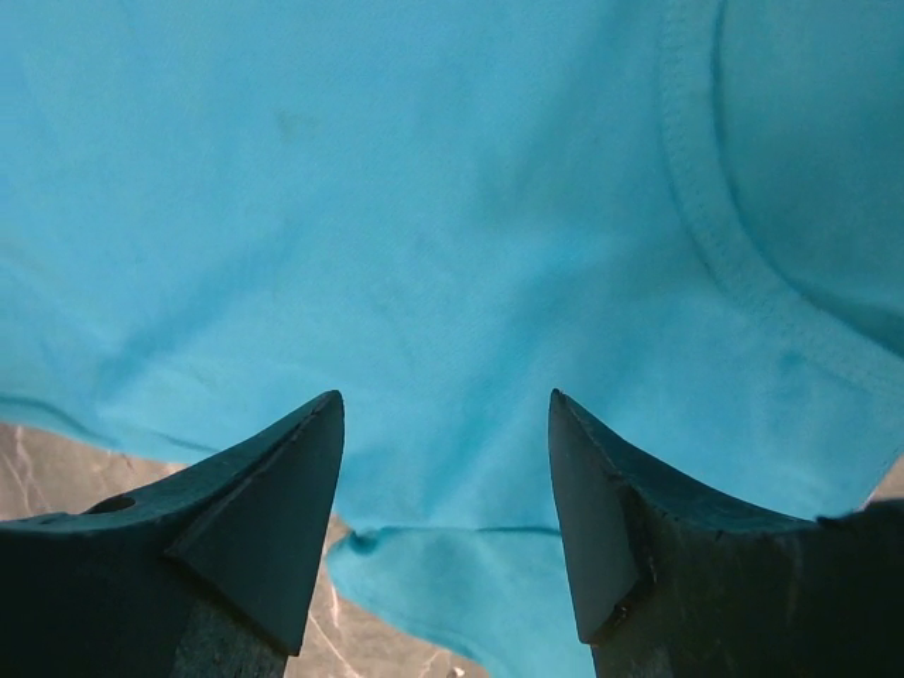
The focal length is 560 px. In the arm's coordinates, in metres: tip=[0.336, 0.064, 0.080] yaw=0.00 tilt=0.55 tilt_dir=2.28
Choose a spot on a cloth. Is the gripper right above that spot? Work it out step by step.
Cloth: pixel (444, 211)
Where the gripper would land: (516, 313)
Gap right in the image ≈ -0.027 m
Gap up in the image ≈ 0.035 m
Image right, in the arm's axes = (cos(yaw), sin(yaw)) = (cos(0.00), sin(0.00)) = (1.000, 0.000)
Image up, in the arm's axes = (-sin(yaw), cos(yaw)) = (0.000, 1.000)
Move = gap right × image right + gap up × image up = -0.027 × (1.000, 0.000) + 0.035 × (0.000, 1.000) = (-0.027, 0.035) m
Target = tip + move = (0.336, 0.064) + (-0.027, 0.035) = (0.309, 0.099) m
Length of the move = √((-0.027)² + 0.035²) = 0.044 m
Lined up (within 0.02 m)? 0.044 ≥ 0.02, so no
